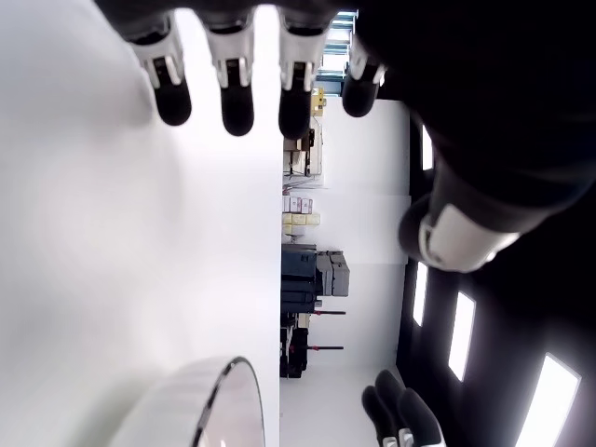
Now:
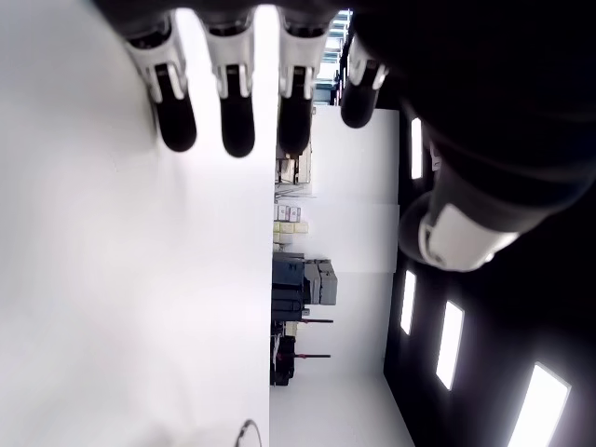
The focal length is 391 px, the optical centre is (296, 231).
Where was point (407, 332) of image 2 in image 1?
[419, 324]
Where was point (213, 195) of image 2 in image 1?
[217, 163]
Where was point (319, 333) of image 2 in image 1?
[332, 325]
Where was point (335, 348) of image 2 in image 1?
[348, 340]
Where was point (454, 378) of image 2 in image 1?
[466, 369]
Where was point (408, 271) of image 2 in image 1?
[420, 262]
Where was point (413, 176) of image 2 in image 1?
[424, 167]
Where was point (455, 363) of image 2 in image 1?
[467, 354]
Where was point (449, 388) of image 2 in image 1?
[461, 380]
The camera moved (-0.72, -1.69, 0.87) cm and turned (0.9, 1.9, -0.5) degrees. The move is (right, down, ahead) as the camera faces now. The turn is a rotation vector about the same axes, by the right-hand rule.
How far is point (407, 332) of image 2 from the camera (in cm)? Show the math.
Match in image 1: (419, 324)
Lens distortion: too large to triangulate
Depth by eye: about 392.0 cm
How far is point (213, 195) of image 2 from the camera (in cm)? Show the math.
Match in image 1: (217, 163)
Lens distortion: small
Corrected for the turn = (217, 163) rotated by (-0.9, -1.9, 0.5) degrees = (204, 168)
Disparity in y = 168 - 195 = -27 px
Pixels from centre = 168 - 231 = -63 px
Depth = (focal length * move down - pixels from centre * move ahead) / disparity = (391 * (-1.69) - (-63) * 0.87) / (-27) = (-660.79 - (-54.81)) / (-27) = -605.98 / (-27) = 22.4 cm
